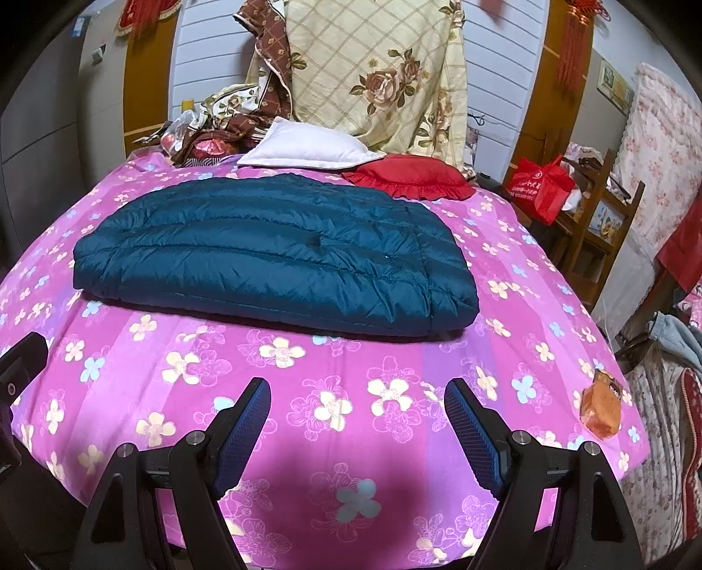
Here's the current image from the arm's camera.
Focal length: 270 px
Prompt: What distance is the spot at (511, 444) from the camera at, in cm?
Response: 6.4 centimeters

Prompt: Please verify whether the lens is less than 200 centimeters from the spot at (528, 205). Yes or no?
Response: yes

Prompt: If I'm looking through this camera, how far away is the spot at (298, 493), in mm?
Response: 177 millimeters

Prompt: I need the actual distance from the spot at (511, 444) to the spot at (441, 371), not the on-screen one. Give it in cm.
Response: 22.8 centimeters

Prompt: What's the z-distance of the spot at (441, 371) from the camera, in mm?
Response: 285 millimeters

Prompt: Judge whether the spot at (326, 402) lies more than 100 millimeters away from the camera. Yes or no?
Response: yes

